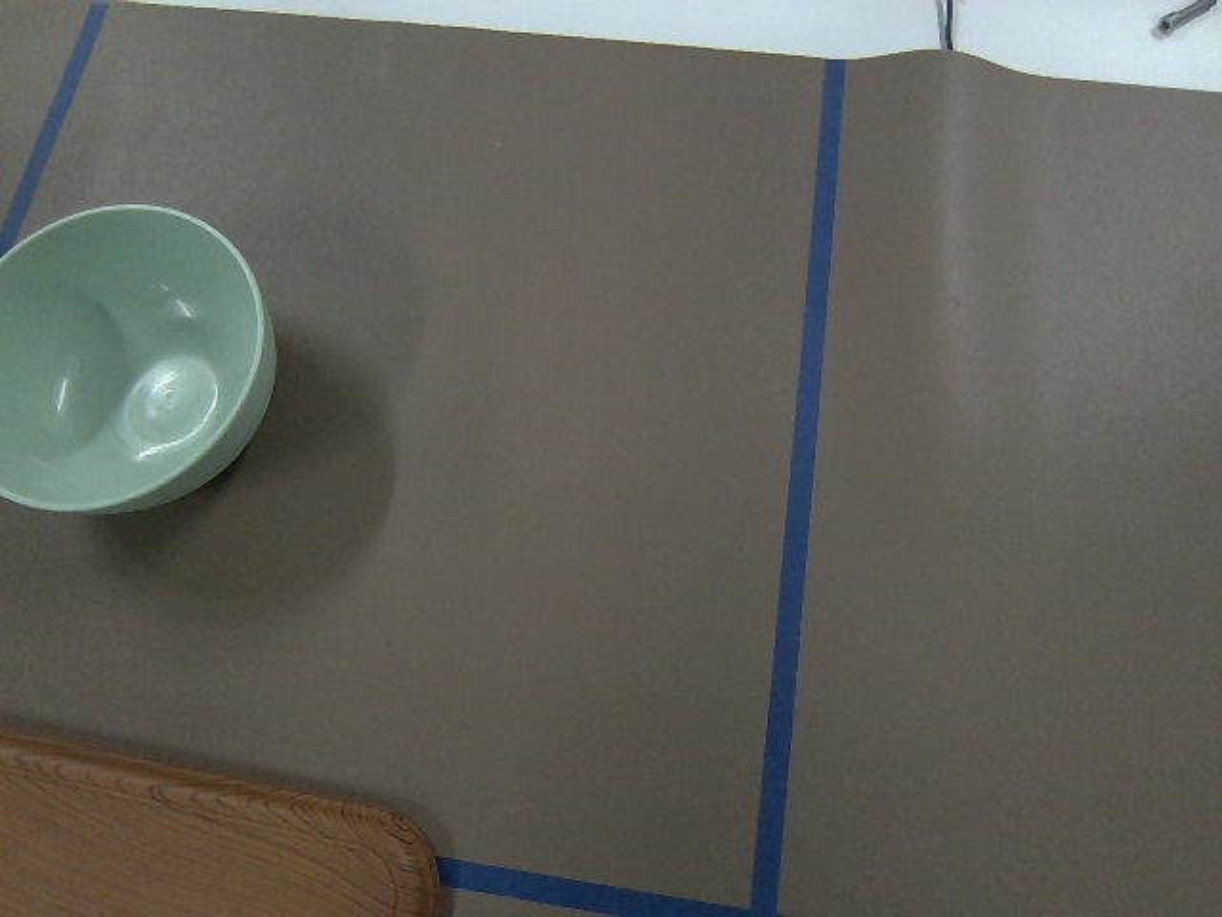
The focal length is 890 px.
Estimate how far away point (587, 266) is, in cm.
41.8
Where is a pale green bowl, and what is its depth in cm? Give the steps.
Location: (123, 354)
Endpoints: (138, 205), (138, 511)
Apparent size = 511 - 205 = 306 px
Real size: about 13.1 cm
Distance = focal length * real size / apparent size = 890 * 13.1 / 306 = 38.1 cm
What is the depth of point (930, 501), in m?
0.373
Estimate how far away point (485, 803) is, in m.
0.346
